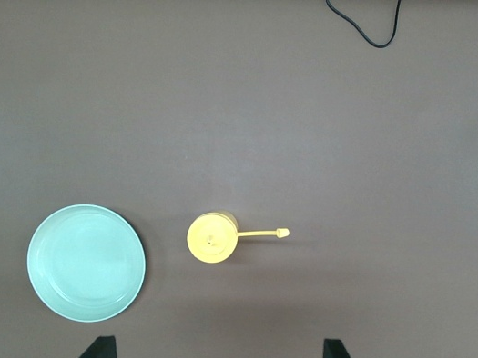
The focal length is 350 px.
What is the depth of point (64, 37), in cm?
58.7
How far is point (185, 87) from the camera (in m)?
0.589
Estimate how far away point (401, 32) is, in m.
0.580
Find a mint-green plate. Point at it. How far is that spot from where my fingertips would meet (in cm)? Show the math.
Where the fingertips would meet: pixel (222, 347), depth ≈ 16.4 cm
Mint-green plate: pixel (85, 253), depth ≈ 60.1 cm
Ahead = object depth - fingertip depth = 60.1 - 16.4 = 43.7 cm
Right of the fingertips ≈ -26.5 cm
Down from the fingertips ≈ -0.1 cm
Straight-line distance = √(ahead² + right² + down²) = √(43.7² + (-26.5)² + (-0.1)²) = 51.1 cm
